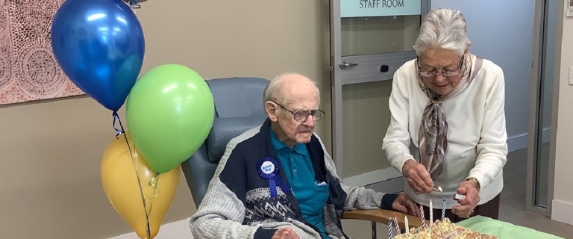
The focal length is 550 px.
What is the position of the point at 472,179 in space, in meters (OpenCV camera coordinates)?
(0.58, 0.19, 1.71)

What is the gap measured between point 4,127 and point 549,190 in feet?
10.1

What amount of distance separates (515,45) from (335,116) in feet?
8.20

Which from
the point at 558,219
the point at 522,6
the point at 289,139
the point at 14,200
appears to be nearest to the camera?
the point at 289,139

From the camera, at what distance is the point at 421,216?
1789 millimetres

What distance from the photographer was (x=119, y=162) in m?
1.90

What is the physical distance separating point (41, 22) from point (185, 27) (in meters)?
0.74

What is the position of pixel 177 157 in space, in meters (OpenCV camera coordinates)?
(-0.36, 0.13, 1.84)

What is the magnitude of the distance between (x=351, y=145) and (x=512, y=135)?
6.85ft

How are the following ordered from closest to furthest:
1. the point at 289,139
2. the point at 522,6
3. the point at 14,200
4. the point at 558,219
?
the point at 289,139, the point at 14,200, the point at 558,219, the point at 522,6

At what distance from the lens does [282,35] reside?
11.3 ft

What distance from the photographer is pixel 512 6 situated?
5039mm

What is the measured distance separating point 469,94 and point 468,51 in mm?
146

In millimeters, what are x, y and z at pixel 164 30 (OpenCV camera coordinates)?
(-657, -480, 2980)

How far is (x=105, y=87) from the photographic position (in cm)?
179

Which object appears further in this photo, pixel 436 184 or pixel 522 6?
pixel 522 6

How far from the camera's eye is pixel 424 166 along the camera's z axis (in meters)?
1.93

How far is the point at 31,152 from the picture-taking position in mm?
2693

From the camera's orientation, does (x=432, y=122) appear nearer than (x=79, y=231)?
Yes

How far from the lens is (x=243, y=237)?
5.37 ft

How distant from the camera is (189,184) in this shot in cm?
205

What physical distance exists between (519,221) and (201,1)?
92.3 inches
